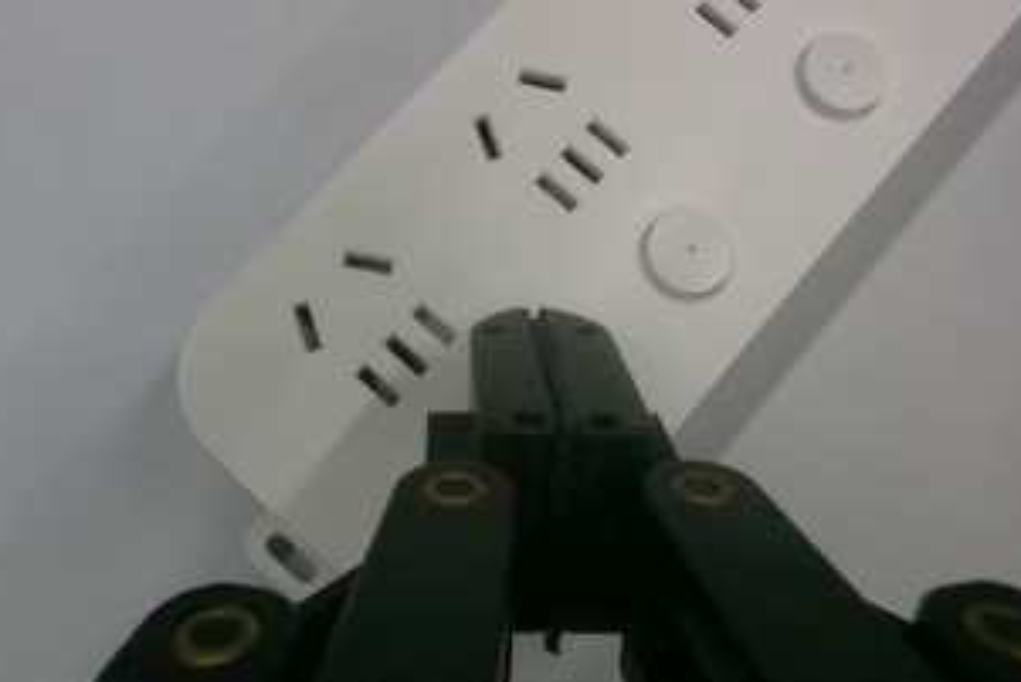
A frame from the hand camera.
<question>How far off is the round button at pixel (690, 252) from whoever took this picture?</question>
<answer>Depth: 12 centimeters.</answer>
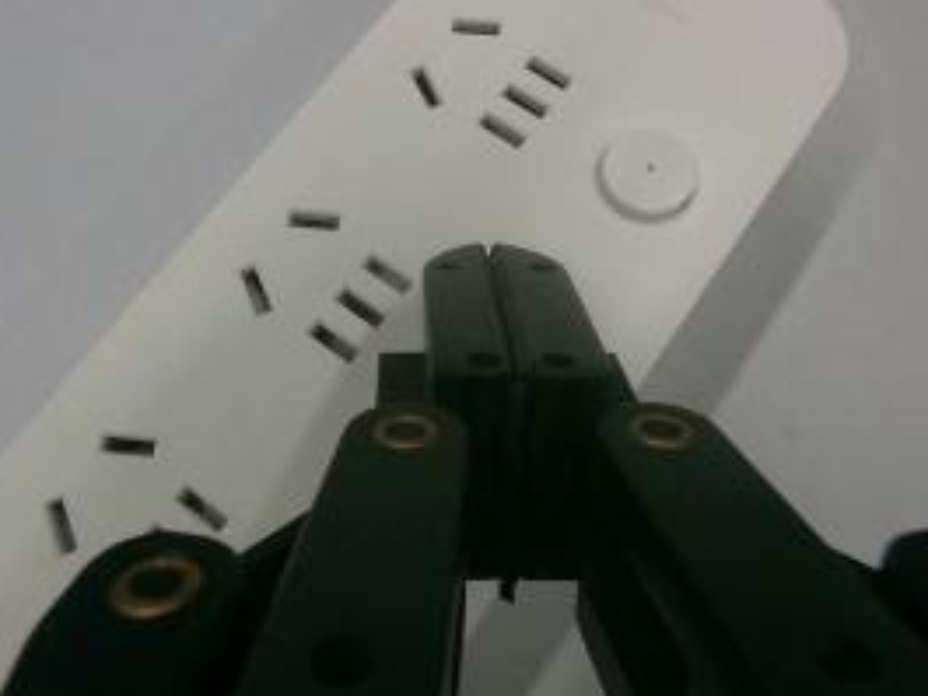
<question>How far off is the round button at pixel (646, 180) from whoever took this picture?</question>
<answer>Depth: 11 centimeters.</answer>
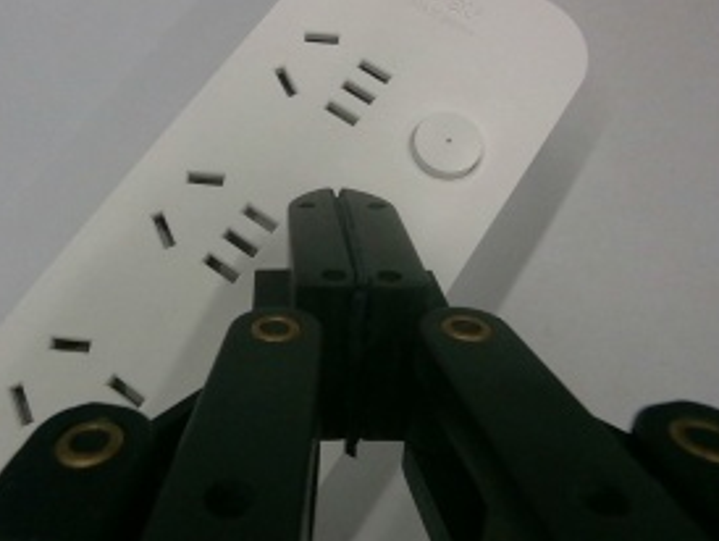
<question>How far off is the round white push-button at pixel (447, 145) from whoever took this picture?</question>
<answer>Depth: 12 centimeters.</answer>
